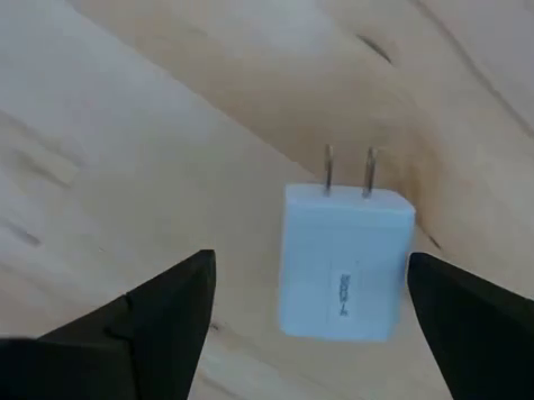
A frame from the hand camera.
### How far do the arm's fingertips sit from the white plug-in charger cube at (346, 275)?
0.4 in in a straight line.

